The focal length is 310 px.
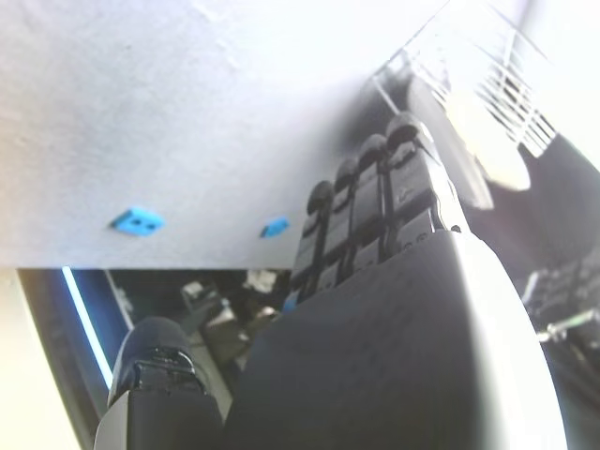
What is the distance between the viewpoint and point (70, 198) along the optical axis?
245 millimetres

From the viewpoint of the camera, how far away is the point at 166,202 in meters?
0.317

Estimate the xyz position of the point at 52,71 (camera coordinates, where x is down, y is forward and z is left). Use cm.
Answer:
(-9.3, 16.6, 14.9)

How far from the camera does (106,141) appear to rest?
22.1cm

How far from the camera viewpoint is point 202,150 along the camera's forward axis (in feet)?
0.940

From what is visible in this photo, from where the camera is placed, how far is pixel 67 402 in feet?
1.367

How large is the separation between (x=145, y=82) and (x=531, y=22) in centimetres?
48.3

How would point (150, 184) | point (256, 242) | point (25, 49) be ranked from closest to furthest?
1. point (25, 49)
2. point (150, 184)
3. point (256, 242)

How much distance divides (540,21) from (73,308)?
0.797 metres

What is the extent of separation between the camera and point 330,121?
367 millimetres

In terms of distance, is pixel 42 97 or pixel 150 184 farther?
pixel 150 184

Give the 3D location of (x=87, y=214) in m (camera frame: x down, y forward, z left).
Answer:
(-0.022, 0.269, 0.205)

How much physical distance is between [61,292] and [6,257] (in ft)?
0.933

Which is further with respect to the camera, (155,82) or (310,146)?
(310,146)

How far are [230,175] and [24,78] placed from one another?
0.628 ft

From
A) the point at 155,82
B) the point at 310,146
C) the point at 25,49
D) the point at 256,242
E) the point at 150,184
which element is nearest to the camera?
the point at 25,49

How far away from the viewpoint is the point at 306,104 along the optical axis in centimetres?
31.7

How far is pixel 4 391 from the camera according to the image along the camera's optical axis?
1.203 feet

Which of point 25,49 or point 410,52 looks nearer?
point 25,49

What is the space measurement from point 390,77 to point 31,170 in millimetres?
345

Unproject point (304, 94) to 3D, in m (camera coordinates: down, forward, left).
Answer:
(-0.142, 0.302, 0.016)

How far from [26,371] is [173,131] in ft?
1.316

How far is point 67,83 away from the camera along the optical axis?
17.6 centimetres
